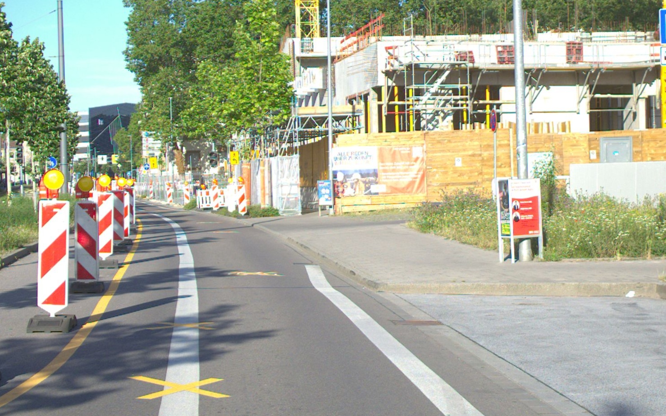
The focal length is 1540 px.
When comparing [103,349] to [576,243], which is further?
[576,243]

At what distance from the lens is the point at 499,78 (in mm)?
72449

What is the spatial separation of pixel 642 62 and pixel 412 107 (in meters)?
11.3

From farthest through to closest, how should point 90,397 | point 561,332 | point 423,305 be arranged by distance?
point 423,305, point 561,332, point 90,397

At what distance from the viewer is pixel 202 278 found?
22.6 meters

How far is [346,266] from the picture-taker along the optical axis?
1029 inches

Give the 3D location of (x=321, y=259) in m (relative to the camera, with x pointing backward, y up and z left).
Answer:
(-28.29, -0.93, 0.21)

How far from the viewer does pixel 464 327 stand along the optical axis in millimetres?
15576

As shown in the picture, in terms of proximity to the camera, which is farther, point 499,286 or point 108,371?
point 499,286

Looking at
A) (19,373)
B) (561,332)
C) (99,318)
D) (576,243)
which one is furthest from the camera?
(576,243)

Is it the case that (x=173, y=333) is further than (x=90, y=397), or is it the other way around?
(x=173, y=333)

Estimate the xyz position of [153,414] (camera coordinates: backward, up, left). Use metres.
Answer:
(-9.82, -1.30, 1.14)

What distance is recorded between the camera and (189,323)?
15.7 meters

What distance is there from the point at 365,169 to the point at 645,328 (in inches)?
1562

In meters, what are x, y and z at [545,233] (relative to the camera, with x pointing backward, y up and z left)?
(-23.44, -0.39, -3.24)

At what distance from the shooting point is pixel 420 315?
55.9ft

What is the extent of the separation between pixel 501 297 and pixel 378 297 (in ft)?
5.03

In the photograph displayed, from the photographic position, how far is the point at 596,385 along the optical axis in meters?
11.1

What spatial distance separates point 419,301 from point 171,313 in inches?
126

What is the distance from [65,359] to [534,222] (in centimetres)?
1188

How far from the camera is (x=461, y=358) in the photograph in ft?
42.5

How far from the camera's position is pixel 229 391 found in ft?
36.3

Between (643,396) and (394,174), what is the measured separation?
43.7 meters
